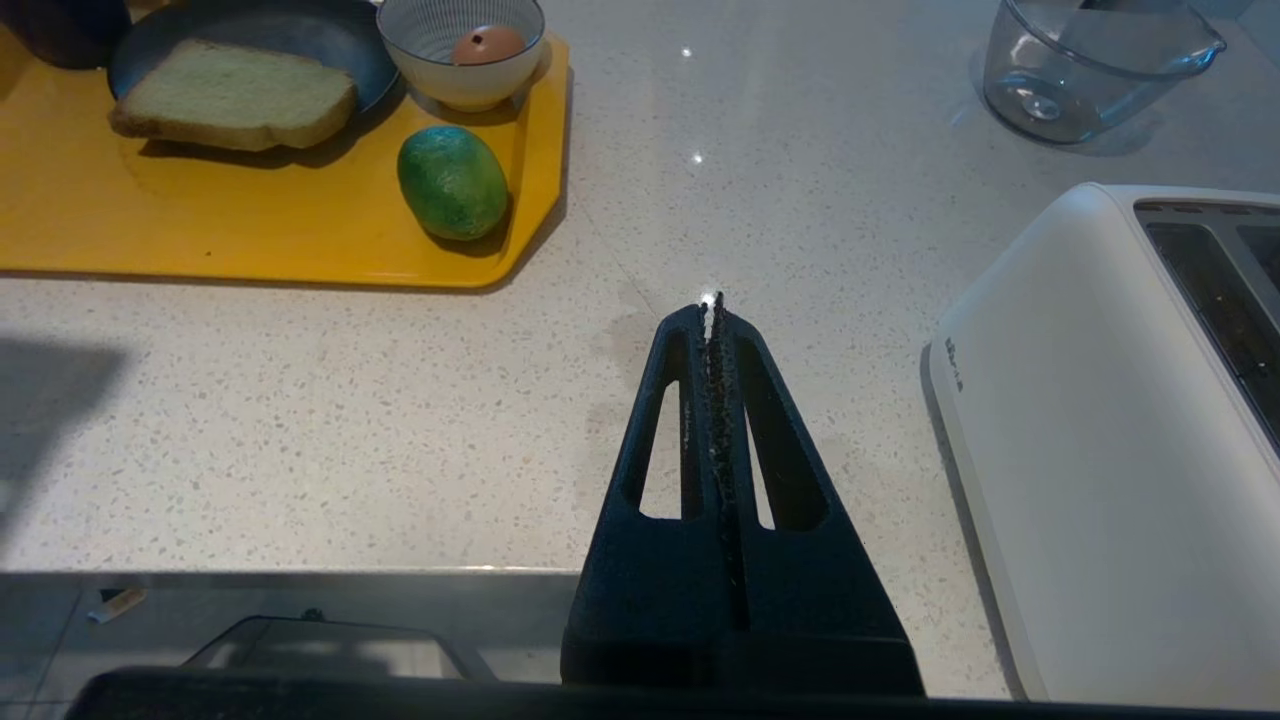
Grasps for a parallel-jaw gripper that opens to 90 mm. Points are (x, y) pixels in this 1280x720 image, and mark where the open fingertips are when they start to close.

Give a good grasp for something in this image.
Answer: [[384, 204], [522, 186]]

